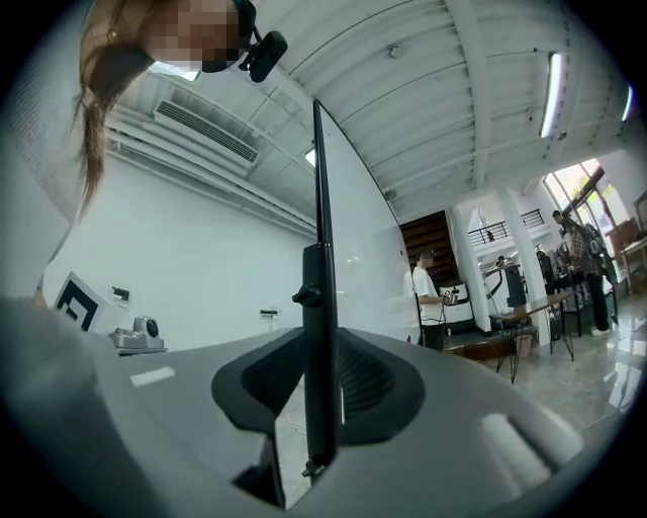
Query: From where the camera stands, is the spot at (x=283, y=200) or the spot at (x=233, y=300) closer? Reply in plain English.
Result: The nearer one is the spot at (x=233, y=300).
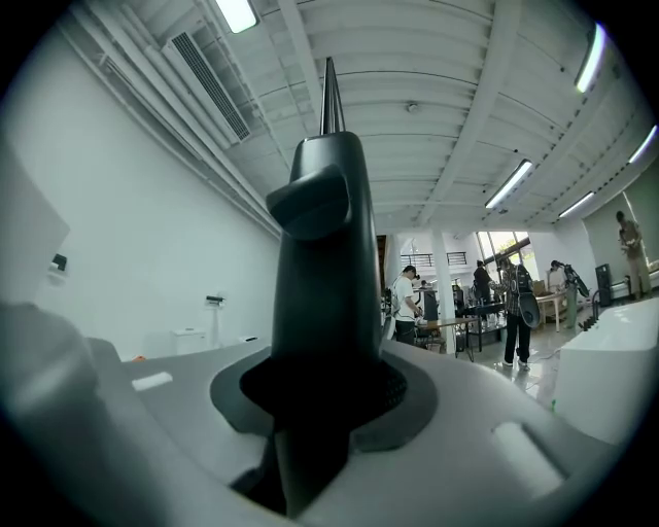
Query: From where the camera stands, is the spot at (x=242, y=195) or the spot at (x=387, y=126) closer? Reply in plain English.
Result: The nearer one is the spot at (x=387, y=126).
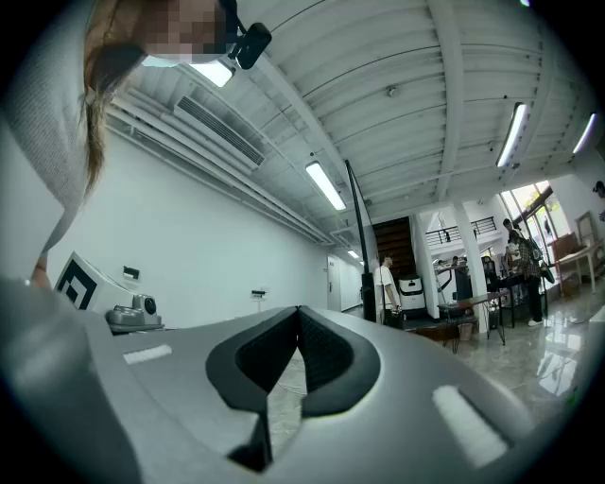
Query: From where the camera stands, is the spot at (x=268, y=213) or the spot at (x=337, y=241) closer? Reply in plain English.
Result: The nearer one is the spot at (x=268, y=213).
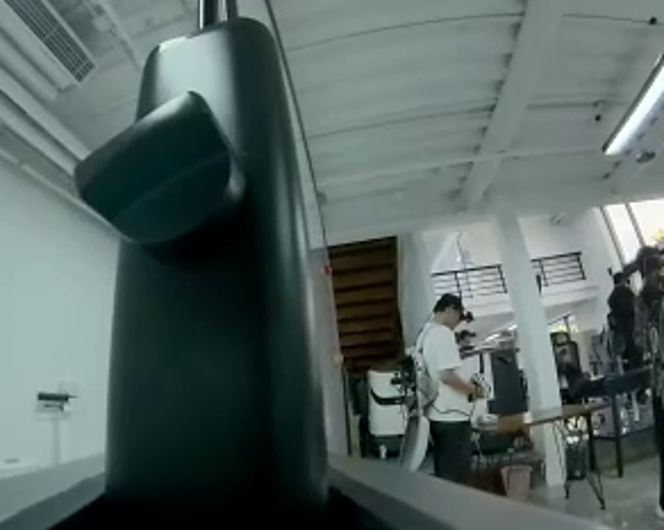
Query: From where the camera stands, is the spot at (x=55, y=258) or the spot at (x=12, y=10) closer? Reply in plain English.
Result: The nearer one is the spot at (x=12, y=10).
